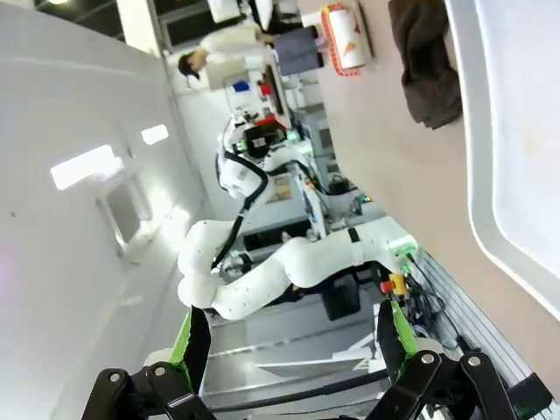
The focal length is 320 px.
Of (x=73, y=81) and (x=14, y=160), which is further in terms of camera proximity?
(x=73, y=81)

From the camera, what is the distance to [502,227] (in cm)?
27.8

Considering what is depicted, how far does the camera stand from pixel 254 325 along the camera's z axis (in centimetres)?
397.5

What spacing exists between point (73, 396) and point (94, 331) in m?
0.578

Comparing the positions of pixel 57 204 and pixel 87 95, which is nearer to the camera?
pixel 57 204

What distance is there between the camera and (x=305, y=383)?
10.294 ft

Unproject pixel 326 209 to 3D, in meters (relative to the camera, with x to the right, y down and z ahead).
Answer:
(0.398, -0.059, 2.699)

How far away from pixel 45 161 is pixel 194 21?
4.539 metres

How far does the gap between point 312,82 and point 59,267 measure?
274.5 cm

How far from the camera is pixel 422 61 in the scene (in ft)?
1.036

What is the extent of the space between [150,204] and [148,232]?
38.4 cm

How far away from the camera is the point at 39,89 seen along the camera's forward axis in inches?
74.40

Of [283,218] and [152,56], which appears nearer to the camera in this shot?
[152,56]

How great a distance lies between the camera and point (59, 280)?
6.003ft

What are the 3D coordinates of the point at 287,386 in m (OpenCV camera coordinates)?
(0.082, 1.856, 3.161)

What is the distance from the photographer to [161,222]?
379.7 centimetres

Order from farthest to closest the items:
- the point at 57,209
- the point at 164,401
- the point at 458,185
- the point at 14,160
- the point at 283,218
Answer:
the point at 283,218 → the point at 57,209 → the point at 14,160 → the point at 458,185 → the point at 164,401

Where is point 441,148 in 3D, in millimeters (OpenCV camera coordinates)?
(213, -90, 379)

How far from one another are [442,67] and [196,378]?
1.193 feet

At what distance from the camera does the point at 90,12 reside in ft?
13.012

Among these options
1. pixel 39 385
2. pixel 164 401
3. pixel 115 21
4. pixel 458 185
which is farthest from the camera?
pixel 115 21

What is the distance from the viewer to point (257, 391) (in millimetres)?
3175

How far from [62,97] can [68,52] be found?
0.573m
